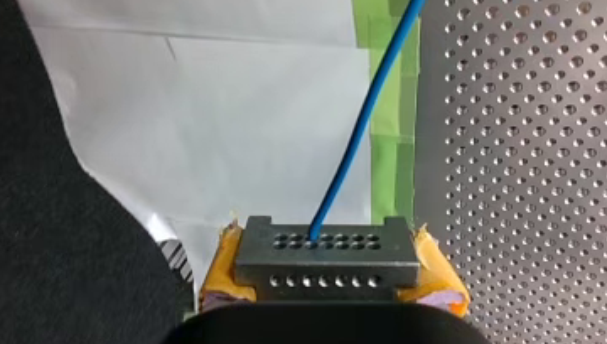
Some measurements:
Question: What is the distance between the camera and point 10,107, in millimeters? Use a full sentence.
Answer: Point 10,107 lies at roughly 524mm from the camera.

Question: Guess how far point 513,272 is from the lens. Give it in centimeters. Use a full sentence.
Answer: The estimated depth of point 513,272 from the camera is 50.4cm.

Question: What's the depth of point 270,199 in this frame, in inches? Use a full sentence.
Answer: From the viewpoint of this photo, point 270,199 is 22.3in away.

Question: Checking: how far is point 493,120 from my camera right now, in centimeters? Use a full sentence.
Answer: Point 493,120 sits 41.6cm from the camera.

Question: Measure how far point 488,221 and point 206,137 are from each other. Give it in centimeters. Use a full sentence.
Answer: The vector from point 488,221 to point 206,137 has a length of 29.6cm.

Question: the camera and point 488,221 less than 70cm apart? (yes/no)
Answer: Yes.

